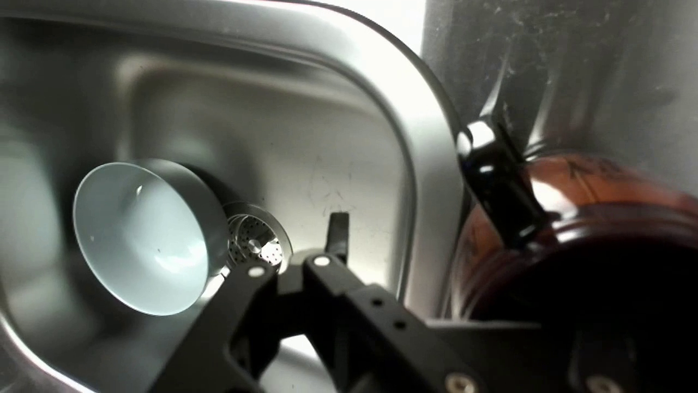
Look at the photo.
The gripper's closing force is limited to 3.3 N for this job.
Camera distance of the sink basin located at x=381, y=82 in metres? Just the number.
Answer:
0.207
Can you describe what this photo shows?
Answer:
The camera looks down into a metal sink with a pale bowl tipped on its side next to the drain. To the right of the basin is a shiny reddish-brown rounded object, partly in shadow. Black gripper parts reach in from the bottom edge.
what depth is the pale bowl located at x=137, y=235 at
In metres, please. Just the number.
Answer:
0.500
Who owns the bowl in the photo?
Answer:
The photo can't tell us who owns it.
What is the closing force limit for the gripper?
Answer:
3.3 N
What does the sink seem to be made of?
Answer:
Stainless steel or similar metal
